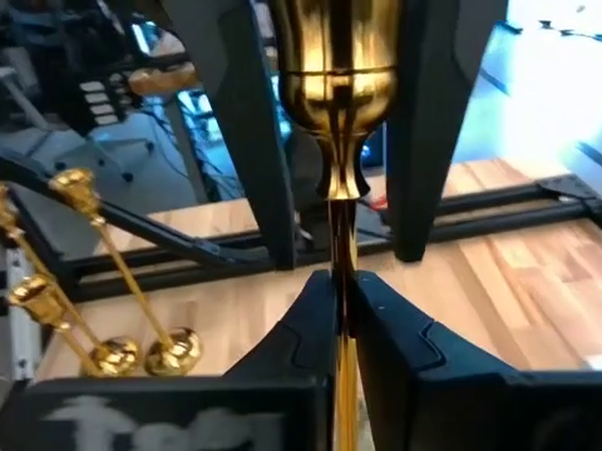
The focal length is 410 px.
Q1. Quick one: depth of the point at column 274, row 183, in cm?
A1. 8.4

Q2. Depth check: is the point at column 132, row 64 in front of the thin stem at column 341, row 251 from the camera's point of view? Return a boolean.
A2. false

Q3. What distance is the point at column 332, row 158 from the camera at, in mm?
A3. 90

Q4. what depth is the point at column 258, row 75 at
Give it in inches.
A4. 3.0

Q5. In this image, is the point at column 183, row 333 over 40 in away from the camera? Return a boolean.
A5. false

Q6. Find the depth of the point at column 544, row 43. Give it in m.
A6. 3.399

